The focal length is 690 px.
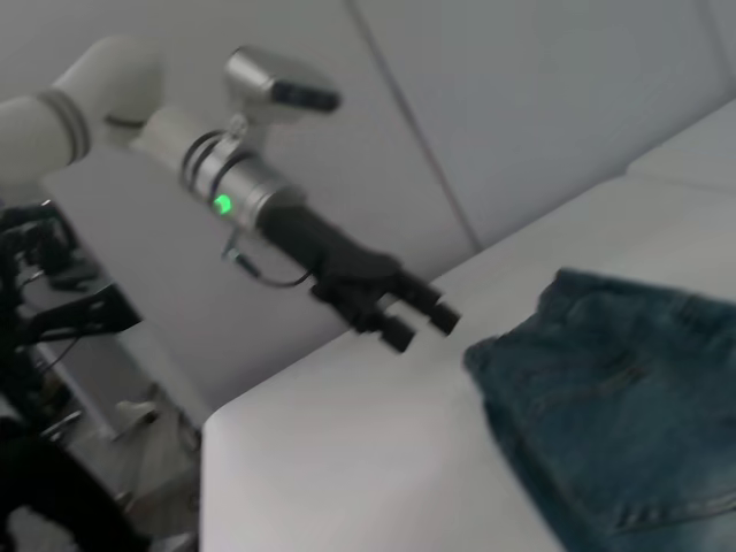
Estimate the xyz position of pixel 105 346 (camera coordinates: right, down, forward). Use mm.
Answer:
(-1191, 303, 3090)

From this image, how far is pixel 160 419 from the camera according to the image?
3097mm

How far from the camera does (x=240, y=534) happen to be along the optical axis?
1.890 feet

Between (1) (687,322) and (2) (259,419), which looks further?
(2) (259,419)

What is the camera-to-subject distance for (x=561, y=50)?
80.4 centimetres

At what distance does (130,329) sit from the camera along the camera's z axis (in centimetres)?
166.1

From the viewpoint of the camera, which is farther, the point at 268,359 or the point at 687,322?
the point at 268,359

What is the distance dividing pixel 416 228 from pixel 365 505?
1.304 ft

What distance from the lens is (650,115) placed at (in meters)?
0.854

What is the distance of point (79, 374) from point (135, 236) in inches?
97.61

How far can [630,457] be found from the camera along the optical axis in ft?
1.371

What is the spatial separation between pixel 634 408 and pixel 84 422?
360.4cm

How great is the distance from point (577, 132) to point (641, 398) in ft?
1.521

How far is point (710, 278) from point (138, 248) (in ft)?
1.906

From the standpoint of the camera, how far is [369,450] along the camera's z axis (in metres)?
0.585

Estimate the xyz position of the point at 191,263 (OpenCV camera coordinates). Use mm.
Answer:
(-213, -16, 806)

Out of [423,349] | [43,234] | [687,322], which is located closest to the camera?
[687,322]

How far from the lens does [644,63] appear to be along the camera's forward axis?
2.728 feet

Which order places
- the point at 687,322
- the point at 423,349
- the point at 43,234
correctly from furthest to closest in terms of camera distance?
the point at 43,234 → the point at 423,349 → the point at 687,322

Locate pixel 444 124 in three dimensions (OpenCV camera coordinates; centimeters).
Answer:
(7.9, -17.6, 80.2)

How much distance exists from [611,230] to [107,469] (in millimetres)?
2667

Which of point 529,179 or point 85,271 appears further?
point 85,271

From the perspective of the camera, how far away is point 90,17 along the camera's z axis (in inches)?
27.63
